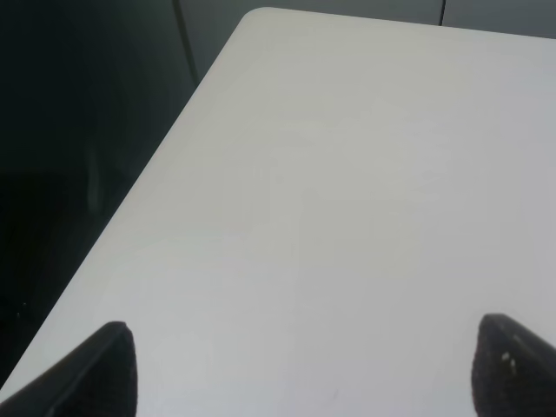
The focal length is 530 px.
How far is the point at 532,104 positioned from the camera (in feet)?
1.780

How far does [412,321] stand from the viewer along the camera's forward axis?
1.310ft

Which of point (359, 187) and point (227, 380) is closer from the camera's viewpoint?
point (227, 380)

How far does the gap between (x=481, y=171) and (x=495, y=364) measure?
16.34 inches

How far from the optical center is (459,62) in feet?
1.954

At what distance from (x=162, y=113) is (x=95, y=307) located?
0.754 meters

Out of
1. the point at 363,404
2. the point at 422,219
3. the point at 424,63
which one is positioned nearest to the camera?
the point at 363,404

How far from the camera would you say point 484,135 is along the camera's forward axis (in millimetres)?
520

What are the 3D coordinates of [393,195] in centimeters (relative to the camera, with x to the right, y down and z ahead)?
(10.6, -1.0, 47.9)

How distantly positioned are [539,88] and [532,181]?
13.6 cm

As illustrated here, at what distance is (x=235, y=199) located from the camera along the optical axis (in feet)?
1.600

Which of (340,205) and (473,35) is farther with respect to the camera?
(473,35)

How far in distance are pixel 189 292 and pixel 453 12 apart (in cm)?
55.3

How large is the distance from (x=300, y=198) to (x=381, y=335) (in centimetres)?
14.8

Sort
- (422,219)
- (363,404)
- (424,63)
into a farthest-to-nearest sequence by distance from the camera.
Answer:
(424,63)
(422,219)
(363,404)

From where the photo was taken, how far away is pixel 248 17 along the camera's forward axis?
2.244 feet

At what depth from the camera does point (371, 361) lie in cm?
38.2

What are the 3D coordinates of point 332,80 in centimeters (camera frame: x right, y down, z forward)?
(6.1, -14.0, 59.2)

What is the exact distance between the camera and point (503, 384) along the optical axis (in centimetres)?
10.3

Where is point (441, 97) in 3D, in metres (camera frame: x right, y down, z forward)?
(0.173, -0.114, 0.560)

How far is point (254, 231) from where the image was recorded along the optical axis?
18.19 inches

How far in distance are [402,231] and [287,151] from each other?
5.61 inches

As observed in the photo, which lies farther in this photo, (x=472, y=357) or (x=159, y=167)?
(x=159, y=167)
